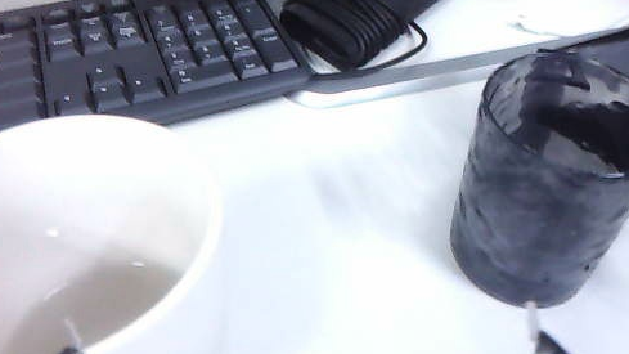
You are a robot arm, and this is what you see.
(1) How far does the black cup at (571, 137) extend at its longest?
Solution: About 4.6 inches, I think.
